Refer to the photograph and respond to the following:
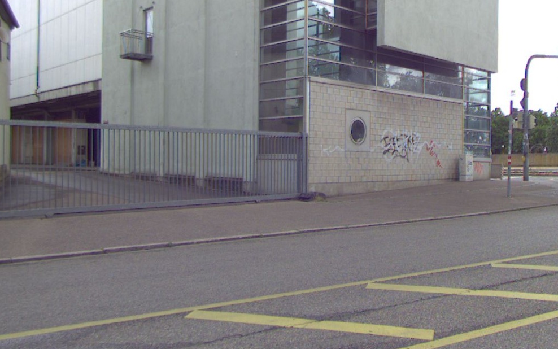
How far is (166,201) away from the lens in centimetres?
1418

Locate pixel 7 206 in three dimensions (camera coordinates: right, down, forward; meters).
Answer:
(-6.31, 0.70, 13.38)

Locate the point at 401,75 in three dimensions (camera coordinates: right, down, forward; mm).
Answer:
(4839, -3713, 21487)

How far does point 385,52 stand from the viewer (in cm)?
2012

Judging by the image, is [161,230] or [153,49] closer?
[161,230]

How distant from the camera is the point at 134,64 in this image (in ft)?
83.7

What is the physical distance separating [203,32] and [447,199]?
11.2 metres

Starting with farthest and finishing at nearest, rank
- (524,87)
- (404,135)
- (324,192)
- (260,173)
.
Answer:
(524,87), (404,135), (260,173), (324,192)

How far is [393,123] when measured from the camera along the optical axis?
67.6ft

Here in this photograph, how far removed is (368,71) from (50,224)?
1257cm

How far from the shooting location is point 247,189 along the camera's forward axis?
15.9 m

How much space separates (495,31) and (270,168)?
12.3m

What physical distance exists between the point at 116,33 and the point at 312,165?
13.9m

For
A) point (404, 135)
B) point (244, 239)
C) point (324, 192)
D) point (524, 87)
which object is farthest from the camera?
point (524, 87)

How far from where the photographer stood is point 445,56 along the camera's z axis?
20.9 meters

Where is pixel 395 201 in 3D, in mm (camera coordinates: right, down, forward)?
(3209, 703, 15207)

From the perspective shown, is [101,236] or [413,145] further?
[413,145]

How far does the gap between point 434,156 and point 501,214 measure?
10.3 metres

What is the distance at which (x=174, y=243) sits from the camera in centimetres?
943

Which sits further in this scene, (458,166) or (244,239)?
(458,166)

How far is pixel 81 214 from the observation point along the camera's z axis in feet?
39.4

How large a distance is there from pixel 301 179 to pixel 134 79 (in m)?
11.8

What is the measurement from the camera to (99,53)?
27.8 m
